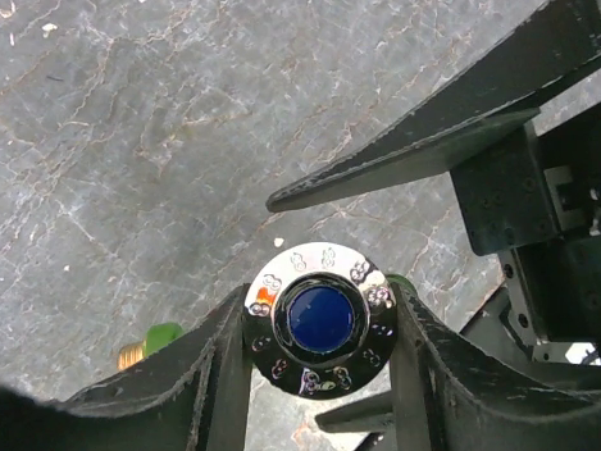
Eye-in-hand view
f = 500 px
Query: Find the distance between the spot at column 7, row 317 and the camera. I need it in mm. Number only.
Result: 293
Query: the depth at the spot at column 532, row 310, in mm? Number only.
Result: 184
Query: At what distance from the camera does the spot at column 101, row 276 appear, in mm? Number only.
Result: 315
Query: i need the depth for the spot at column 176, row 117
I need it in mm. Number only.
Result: 350
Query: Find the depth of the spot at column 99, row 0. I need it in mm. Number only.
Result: 346
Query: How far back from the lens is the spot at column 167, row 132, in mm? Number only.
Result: 346
